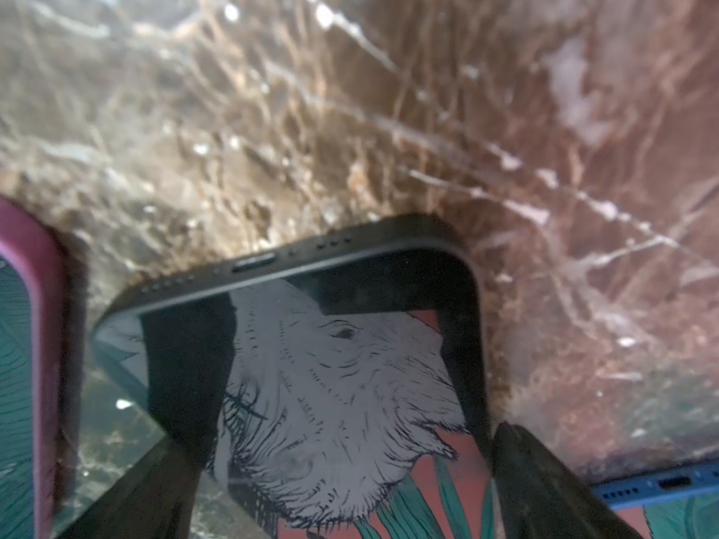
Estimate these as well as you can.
required vertical fingertip shift to the dark phone near (332, 351), wrist frame: 40 mm up.
the dark phone near (332, 351) offset from gripper (L/R): 2 mm to the left.
